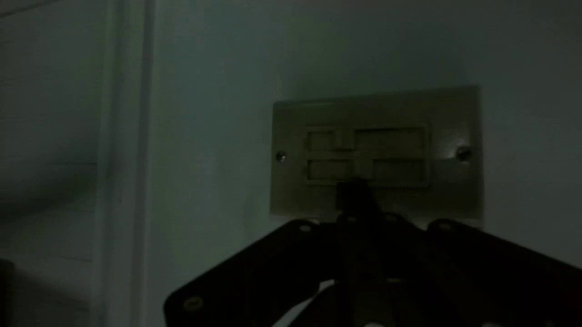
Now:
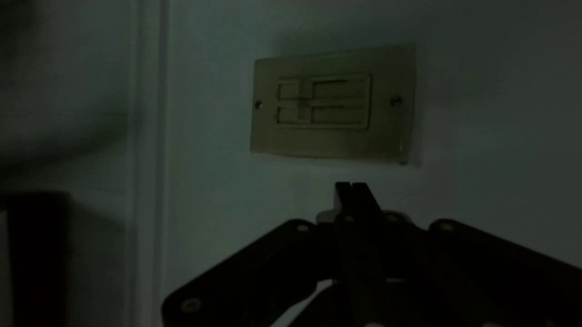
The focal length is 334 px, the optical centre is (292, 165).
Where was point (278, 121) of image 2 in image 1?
[309, 177]
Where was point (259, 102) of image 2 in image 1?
[281, 154]
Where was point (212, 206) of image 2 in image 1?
hidden
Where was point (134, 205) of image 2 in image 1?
[103, 277]
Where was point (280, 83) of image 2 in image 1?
[310, 131]
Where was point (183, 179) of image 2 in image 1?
[169, 243]
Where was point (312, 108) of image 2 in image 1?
[354, 161]
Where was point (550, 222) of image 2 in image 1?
out of view
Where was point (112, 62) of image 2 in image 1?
[78, 103]
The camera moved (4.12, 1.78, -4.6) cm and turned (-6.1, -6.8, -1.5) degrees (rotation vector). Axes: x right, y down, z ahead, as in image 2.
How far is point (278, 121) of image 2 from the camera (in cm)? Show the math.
Same point in image 1: (309, 177)
Lens distortion: small
Without the rotation = (309, 177) rotated by (6.1, 6.8, 1.5) degrees = (349, 142)
Parallax in x = 349 − 278 = 71 px
Pixels from centre = 349 − 292 = 57 px
Depth = (focal length × move right − pixels from centre × move ahead) ÷ parallax = (334 × 4.12 − 57 × (-4.6)) ÷ 71 = (1376.08 − (-262.2)) ÷ 71 = 1638.28 ÷ 71 = 23.1 cm
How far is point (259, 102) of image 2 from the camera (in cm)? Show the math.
Same point in image 1: (281, 154)
Lens distortion: small
Without the rotation = (281, 154) rotated by (6.1, 6.8, 1.5) degrees = (322, 118)
Parallax in x = 322 − 259 = 63 px
Pixels from centre = 322 − 292 = 30 px
Depth = (focal length × move right − pixels from centre × move ahead) ÷ parallax = (334 × 4.12 − 30 × (-4.6)) ÷ 63 = (1376.08 − (-138)) ÷ 63 = 1514.08 ÷ 63 = 24.0 cm
